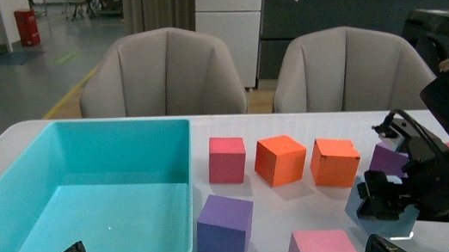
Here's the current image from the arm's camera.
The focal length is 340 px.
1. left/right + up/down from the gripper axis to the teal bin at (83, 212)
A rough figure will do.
6 inches to the left / 10 inches down
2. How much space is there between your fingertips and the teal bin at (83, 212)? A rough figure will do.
18 inches
